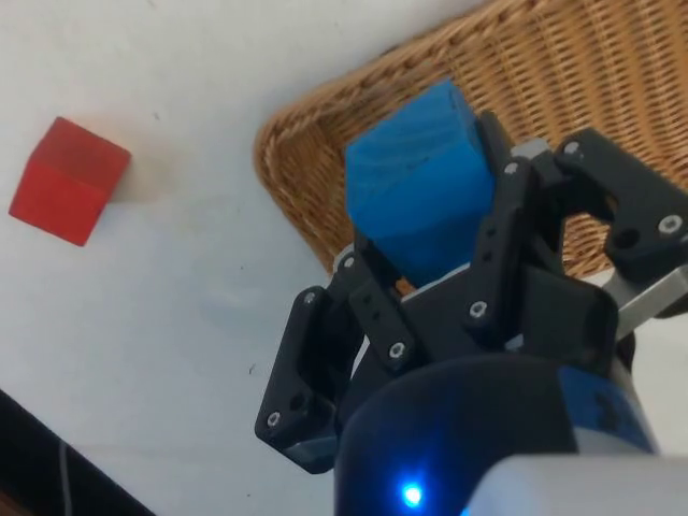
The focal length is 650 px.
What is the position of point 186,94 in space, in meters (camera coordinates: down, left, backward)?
(-0.107, 0.098, -0.401)

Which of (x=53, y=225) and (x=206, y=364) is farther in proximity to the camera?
(x=206, y=364)

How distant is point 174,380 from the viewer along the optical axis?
58.5cm

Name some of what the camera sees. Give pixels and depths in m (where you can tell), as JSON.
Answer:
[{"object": "red block", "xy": [68, 182], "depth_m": 0.385}, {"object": "blue block", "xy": [418, 192]}]

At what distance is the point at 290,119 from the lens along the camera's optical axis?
0.337 m

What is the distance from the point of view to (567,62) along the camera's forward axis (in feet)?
1.222

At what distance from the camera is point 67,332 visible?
547mm

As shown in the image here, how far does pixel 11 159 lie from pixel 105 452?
0.344 m

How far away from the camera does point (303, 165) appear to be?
384 mm

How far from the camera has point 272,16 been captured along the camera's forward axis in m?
0.369

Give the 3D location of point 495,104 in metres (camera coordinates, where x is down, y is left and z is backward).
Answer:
(-0.097, -0.088, -0.387)

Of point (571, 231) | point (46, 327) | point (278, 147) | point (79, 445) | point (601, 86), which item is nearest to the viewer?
point (278, 147)

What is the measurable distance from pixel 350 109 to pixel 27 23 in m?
0.190

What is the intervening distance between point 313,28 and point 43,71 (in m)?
0.164

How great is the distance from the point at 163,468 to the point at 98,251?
11.58 inches

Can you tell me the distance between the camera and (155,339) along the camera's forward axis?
54.9cm

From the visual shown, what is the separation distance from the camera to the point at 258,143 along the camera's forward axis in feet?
1.133
